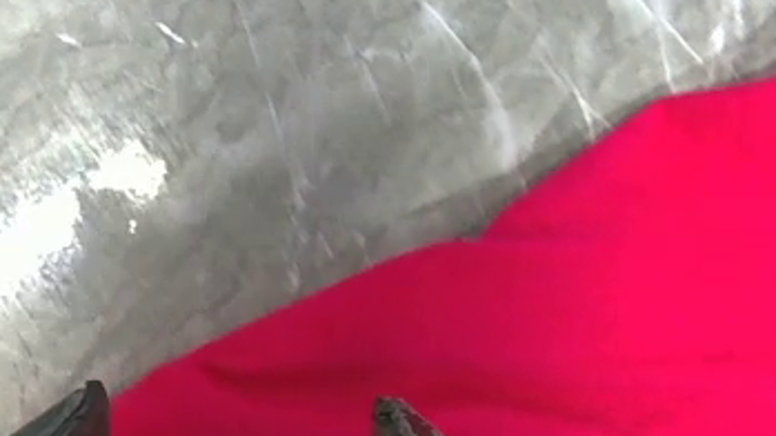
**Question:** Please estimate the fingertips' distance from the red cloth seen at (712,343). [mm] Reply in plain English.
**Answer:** 116 millimeters, roughly.

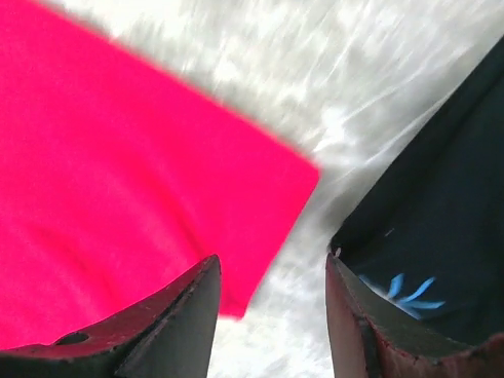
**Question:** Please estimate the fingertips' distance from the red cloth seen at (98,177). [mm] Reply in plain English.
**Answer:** 105 millimeters, roughly.

